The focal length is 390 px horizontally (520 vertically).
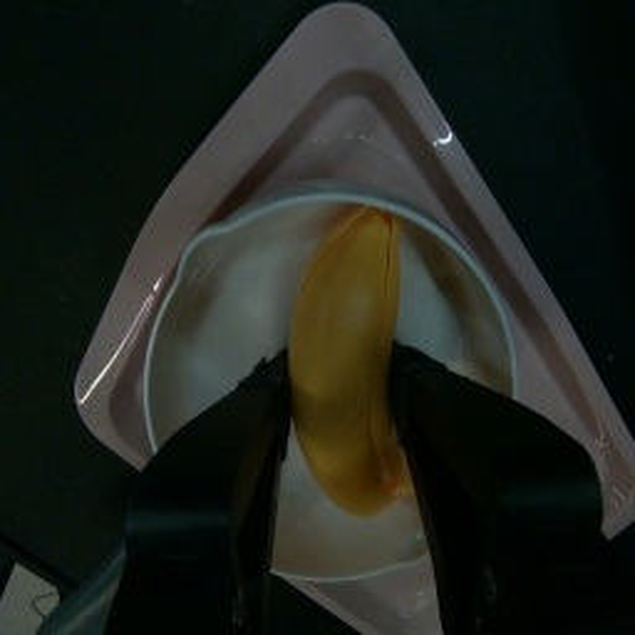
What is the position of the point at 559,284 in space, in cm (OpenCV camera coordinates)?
(8.7, -0.9, 14.1)

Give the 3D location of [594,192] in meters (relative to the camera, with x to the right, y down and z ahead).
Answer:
(0.092, -0.031, 0.129)

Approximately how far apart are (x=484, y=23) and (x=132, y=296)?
12.4 cm

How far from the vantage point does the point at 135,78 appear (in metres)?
0.11

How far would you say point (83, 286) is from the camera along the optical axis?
137 mm

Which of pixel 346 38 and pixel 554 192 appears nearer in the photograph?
pixel 346 38

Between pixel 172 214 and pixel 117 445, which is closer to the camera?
pixel 172 214

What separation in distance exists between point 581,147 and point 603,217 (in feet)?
0.07

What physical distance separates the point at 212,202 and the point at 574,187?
11.8cm

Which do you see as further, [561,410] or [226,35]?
[561,410]

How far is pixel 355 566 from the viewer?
14.4 centimetres

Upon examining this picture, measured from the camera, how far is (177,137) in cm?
12.0

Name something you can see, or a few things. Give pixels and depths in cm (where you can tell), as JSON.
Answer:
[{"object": "white bowl", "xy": [224, 323], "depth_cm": 13.6}, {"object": "pink plate", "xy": [184, 236]}, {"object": "banana", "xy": [346, 336]}]

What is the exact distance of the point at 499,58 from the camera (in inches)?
4.49

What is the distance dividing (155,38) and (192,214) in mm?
38

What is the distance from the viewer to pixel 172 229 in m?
0.12

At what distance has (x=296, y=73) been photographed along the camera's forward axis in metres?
0.10

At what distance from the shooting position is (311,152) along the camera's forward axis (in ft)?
0.40
